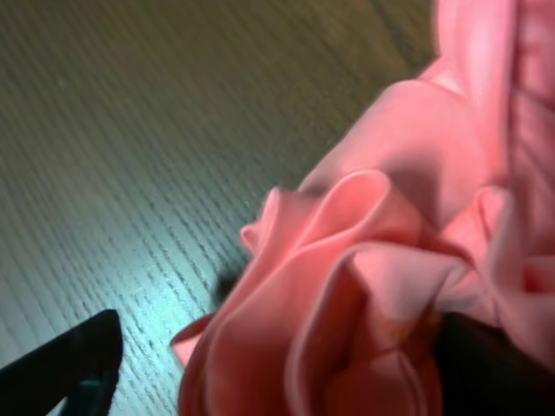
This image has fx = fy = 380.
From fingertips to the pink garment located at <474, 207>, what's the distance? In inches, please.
2.2 inches
